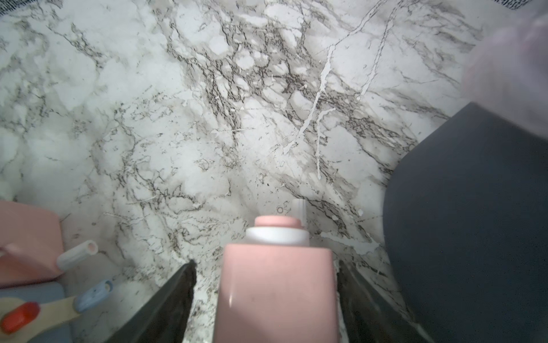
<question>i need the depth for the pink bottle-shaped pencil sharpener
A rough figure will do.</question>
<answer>0.08 meters</answer>
